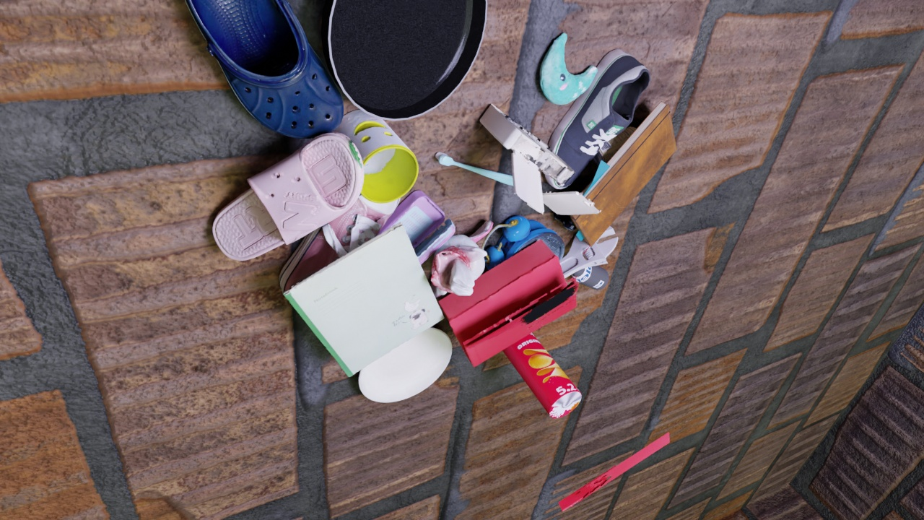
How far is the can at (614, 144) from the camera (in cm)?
111.0
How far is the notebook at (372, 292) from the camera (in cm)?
96.8
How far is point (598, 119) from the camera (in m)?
0.995
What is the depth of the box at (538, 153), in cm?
94.3
